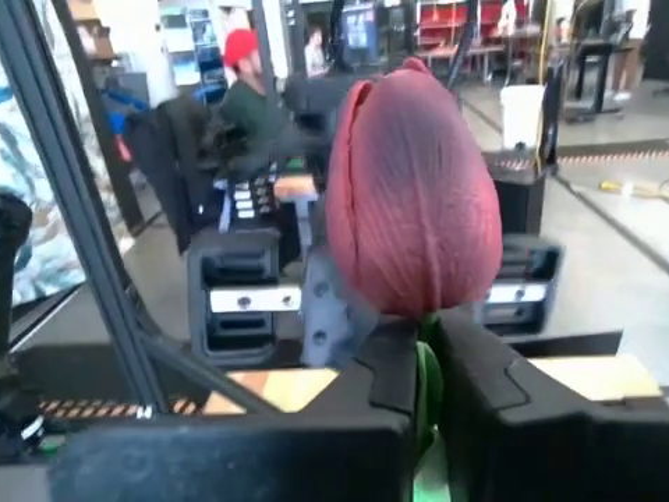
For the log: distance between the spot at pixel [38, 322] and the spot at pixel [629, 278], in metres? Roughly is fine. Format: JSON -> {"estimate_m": 3.52}
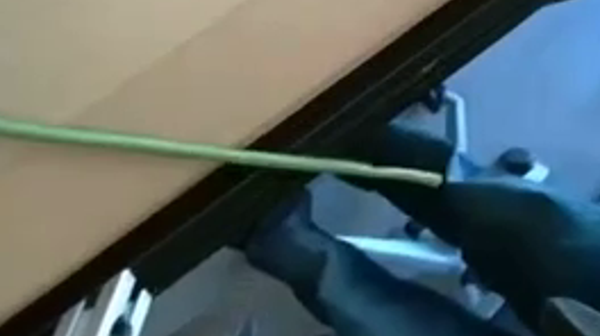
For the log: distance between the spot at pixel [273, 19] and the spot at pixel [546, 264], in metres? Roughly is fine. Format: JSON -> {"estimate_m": 0.72}
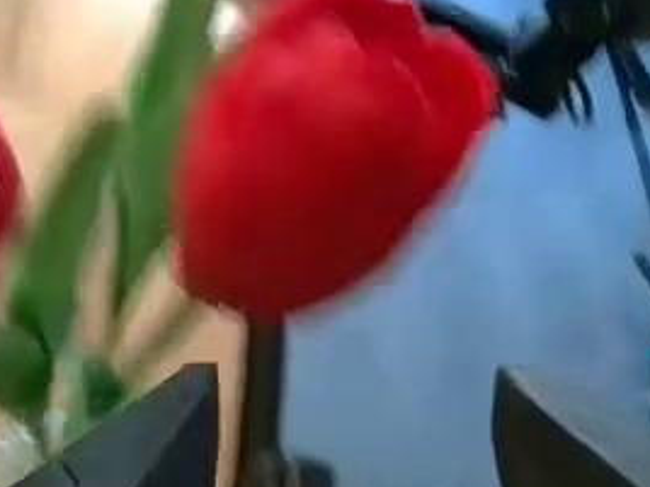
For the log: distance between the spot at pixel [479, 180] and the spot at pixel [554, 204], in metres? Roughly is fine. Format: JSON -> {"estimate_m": 0.26}
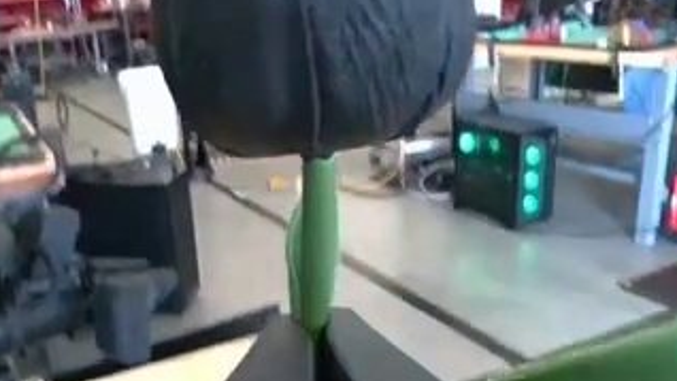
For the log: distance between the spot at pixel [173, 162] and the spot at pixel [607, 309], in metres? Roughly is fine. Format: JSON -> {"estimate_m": 1.77}
